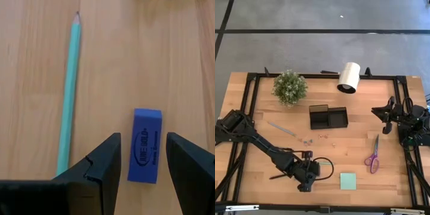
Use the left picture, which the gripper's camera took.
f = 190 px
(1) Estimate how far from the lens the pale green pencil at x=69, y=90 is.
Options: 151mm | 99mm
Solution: 151mm
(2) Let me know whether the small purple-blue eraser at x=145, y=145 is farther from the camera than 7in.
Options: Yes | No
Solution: No
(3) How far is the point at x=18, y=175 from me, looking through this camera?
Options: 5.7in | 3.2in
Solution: 5.7in
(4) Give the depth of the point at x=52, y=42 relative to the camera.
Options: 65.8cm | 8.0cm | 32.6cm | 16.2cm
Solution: 16.2cm
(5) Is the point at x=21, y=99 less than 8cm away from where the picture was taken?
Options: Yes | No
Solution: No
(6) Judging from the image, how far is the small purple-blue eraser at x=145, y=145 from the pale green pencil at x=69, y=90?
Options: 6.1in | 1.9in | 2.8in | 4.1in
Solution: 2.8in
